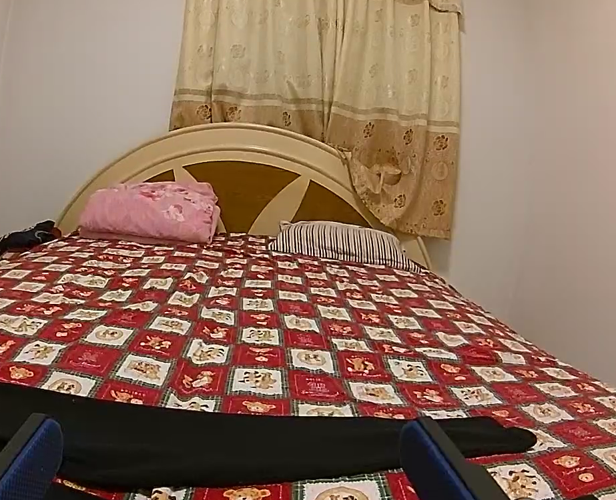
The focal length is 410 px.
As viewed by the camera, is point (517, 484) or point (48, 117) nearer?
point (517, 484)

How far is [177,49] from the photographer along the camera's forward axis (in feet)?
6.31

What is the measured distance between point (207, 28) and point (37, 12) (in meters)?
1.13

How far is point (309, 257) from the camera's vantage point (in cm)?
162.5

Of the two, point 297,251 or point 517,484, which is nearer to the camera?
point 517,484

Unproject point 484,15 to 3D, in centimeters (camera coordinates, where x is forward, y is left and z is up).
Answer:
(194.7, -107.4, 136.6)

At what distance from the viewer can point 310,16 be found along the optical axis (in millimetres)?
1904

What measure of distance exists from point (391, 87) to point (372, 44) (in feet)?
0.85

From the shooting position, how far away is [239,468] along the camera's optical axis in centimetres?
34.0

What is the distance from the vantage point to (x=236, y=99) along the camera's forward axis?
1947 millimetres

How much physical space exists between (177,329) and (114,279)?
39.4 cm

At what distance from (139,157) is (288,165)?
0.76m

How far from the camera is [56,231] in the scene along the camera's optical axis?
72.91 inches

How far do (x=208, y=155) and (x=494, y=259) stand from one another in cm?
159.6

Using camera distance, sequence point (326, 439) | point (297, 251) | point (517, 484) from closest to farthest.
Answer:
point (517, 484) < point (326, 439) < point (297, 251)

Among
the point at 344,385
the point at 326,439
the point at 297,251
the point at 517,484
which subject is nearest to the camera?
the point at 517,484

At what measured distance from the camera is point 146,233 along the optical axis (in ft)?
5.12

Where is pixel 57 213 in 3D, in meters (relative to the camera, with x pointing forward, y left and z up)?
(1.971, 1.369, 0.241)

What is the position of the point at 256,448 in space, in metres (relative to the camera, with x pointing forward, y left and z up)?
(0.381, 0.047, -0.201)

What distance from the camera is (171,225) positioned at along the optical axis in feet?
5.15

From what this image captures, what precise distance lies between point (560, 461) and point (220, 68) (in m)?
2.04

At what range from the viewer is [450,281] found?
6.890 ft

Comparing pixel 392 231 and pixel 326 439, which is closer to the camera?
pixel 326 439
